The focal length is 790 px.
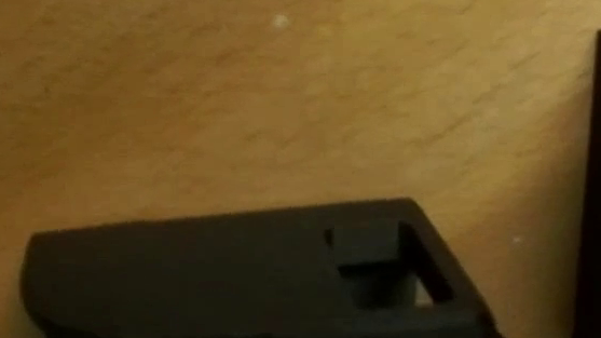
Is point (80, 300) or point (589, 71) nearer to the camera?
point (80, 300)

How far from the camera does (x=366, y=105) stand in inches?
6.27

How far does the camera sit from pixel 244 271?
0.478ft

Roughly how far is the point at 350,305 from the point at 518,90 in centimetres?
5.6

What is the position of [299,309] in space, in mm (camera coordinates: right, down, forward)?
(0, 24, 137)

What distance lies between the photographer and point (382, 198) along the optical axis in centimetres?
16.8

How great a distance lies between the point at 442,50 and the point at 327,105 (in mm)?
23

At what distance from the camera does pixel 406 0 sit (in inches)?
5.99

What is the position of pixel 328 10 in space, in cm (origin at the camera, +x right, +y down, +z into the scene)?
(0.5, -2.9, 15.0)

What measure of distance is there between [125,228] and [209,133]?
2.6cm

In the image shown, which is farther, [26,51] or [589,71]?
[589,71]

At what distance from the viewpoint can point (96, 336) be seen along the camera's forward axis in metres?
0.130

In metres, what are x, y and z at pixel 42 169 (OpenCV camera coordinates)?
(-0.051, 0.000, 0.152)

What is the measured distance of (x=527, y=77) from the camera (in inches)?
6.42

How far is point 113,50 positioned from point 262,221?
0.045m

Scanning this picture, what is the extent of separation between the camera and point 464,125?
16.5 centimetres

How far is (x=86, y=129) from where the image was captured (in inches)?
5.92

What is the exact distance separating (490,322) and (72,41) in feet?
0.293

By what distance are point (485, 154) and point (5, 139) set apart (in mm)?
95

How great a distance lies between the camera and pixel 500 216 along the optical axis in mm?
175

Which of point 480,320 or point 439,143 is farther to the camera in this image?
point 439,143
